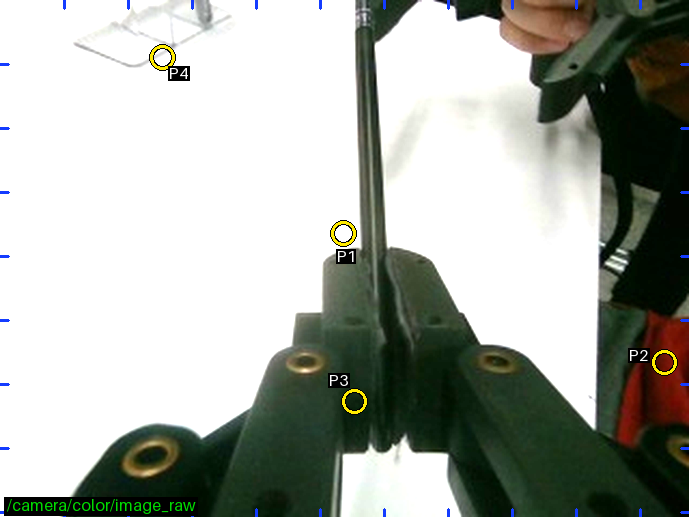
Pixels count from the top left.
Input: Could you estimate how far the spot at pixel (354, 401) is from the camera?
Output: around 7.8 centimeters
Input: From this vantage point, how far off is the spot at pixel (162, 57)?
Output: around 33.3 centimeters
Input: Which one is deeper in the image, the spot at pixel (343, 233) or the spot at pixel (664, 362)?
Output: the spot at pixel (664, 362)
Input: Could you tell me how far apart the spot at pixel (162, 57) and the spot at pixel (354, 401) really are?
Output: around 33.5 centimeters
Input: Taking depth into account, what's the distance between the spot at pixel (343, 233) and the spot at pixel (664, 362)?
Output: around 21.9 centimeters
